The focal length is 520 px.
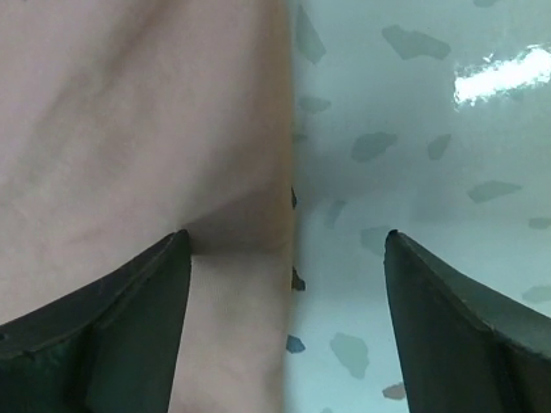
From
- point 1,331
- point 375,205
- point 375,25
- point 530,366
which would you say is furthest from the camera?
point 375,205

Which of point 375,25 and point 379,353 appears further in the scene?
point 379,353

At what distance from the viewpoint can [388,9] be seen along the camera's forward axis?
0.440 ft

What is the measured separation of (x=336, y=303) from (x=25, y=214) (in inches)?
4.37

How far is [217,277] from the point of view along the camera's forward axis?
17.7 cm

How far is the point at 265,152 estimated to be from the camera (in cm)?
15.5

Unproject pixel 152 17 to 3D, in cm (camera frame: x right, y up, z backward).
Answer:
(-3.5, 5.4, -14.5)

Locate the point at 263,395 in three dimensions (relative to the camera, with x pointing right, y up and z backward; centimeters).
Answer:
(-0.5, -7.2, -20.0)

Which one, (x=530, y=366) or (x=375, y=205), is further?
(x=375, y=205)

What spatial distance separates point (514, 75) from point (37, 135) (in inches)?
5.70

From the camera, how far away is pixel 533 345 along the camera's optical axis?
0.07 m

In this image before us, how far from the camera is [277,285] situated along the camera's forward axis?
176 mm

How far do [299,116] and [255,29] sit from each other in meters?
0.03

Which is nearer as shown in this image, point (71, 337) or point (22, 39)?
point (71, 337)

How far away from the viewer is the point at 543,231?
0.506 feet

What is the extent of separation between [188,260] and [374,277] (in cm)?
6.2

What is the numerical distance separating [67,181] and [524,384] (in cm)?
14.9

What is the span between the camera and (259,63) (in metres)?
0.14

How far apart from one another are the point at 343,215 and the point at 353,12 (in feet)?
0.20

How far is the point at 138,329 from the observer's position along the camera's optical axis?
0.10 meters

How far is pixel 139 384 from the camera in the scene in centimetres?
10.4

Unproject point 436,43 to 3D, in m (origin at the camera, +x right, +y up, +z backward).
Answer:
(0.043, 0.044, -0.136)

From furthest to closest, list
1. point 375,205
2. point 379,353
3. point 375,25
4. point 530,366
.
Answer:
1. point 379,353
2. point 375,205
3. point 375,25
4. point 530,366
